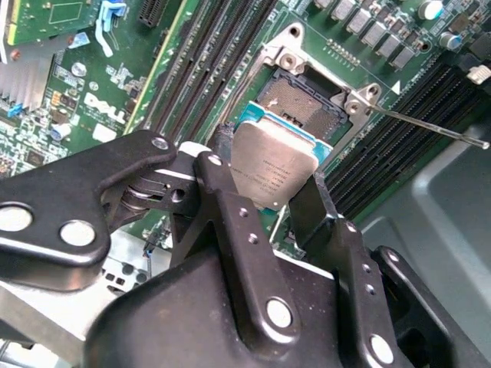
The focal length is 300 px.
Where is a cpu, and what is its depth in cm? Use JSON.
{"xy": [276, 164], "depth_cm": 14.5}
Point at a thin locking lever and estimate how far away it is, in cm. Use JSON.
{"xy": [422, 123], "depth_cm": 13.5}
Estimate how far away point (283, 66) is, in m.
0.160
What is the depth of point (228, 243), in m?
0.073
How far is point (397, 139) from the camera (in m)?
0.184
